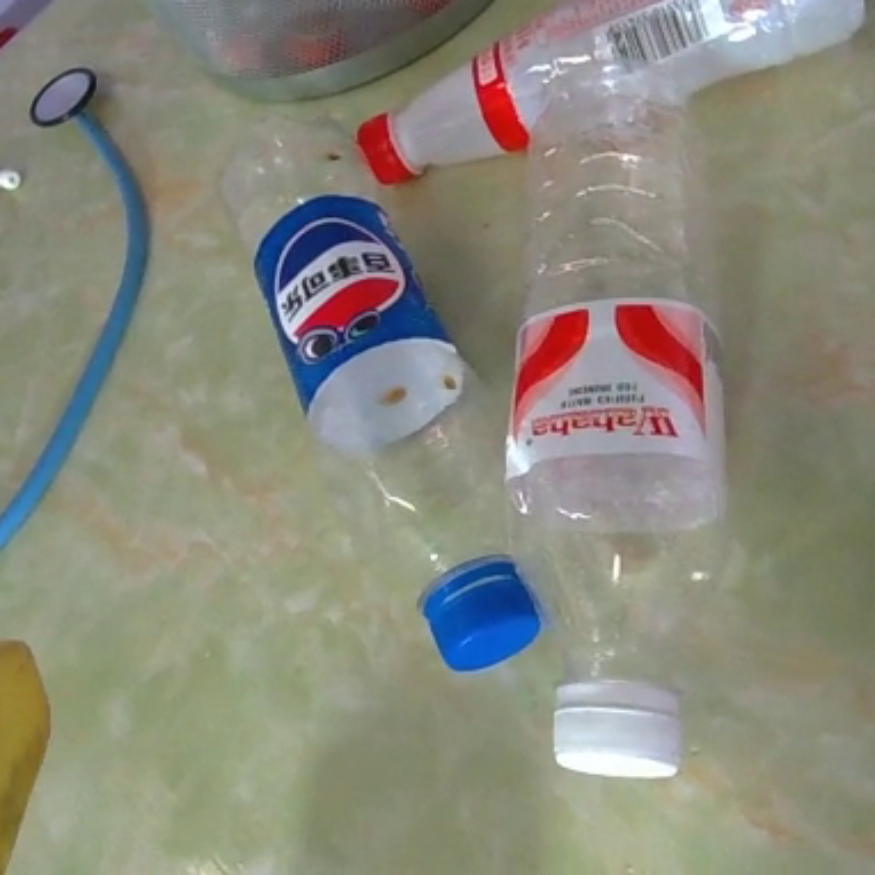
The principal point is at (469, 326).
Output the position of the red-and-white label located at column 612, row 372 relative to the camera: x, y, z in inches, axes x right, y up, z forward. Answer: (1.6, -0.5, 9.7)
How far is the bottle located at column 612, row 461 from the closed-fingertip point along each camera axis (x right, y up, z forward)? Report x, y, z in inches, measured from the fingertips. Answer: (1.4, 0.0, 5.6)
